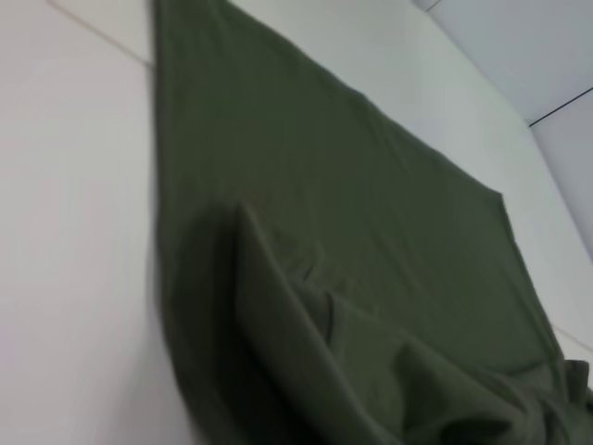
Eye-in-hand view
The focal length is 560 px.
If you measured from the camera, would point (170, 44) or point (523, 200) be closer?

I'd say point (170, 44).

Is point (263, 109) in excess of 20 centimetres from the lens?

Yes.

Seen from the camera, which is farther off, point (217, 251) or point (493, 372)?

Looks like point (493, 372).

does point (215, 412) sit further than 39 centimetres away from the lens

No.

